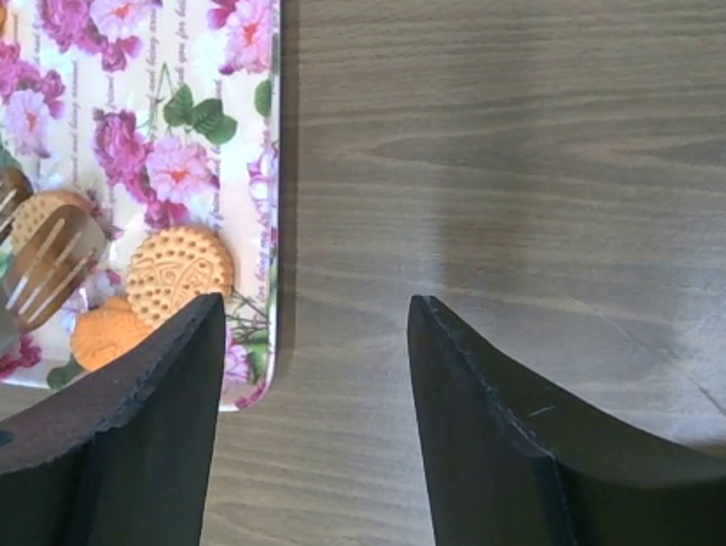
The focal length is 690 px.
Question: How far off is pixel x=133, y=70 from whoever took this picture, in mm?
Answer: 306 millimetres.

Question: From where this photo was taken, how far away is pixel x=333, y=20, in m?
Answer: 0.282 metres.

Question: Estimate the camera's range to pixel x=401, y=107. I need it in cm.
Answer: 27.7 centimetres.

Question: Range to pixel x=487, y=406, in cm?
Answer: 9.4 centimetres.

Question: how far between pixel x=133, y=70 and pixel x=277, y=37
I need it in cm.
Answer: 7.7 centimetres.

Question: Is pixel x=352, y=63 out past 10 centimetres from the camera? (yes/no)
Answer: Yes.

